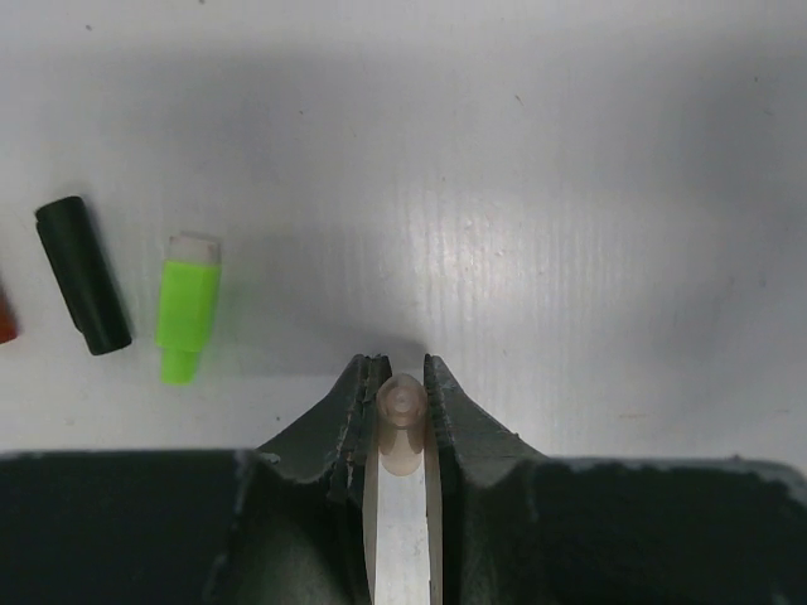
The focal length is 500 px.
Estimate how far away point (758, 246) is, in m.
0.162
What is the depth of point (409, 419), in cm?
11.9
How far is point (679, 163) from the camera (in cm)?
15.3
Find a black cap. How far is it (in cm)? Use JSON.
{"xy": [68, 238], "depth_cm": 12.6}
